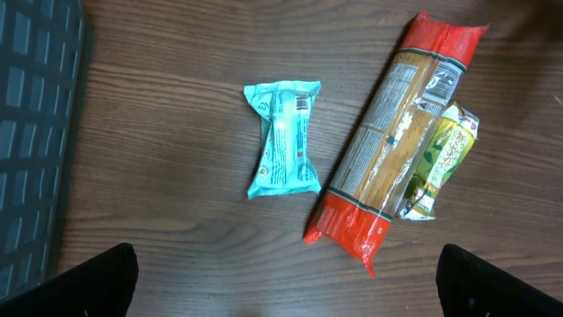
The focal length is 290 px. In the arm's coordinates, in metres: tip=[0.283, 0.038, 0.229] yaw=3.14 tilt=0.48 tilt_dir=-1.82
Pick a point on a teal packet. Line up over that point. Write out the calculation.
Teal packet: pixel (282, 99)
Where the gripper would land: (256, 191)
Offset right in the picture ≈ 0.027 m
Offset up in the picture ≈ 0.097 m
Picture right, in the arm's axes = (cos(yaw), sin(yaw)) = (cos(3.14), sin(3.14)) = (-1.000, 0.002)
Picture up, in the arm's axes = (-sin(yaw), cos(yaw)) = (-0.002, -1.000)
Move = offset right * picture right + offset up * picture up = 0.027 * (-1.000, 0.002) + 0.097 * (-0.002, -1.000) = (-0.027, -0.097) m
New position = tip + move = (0.283, 0.038) + (-0.027, -0.097) = (0.256, -0.059) m
Distance to move = sqrt((-0.027)^2 + (-0.097)^2) = 0.101 m
Lined up before moving (within 0.02 m)? 0.101 >= 0.02, so no
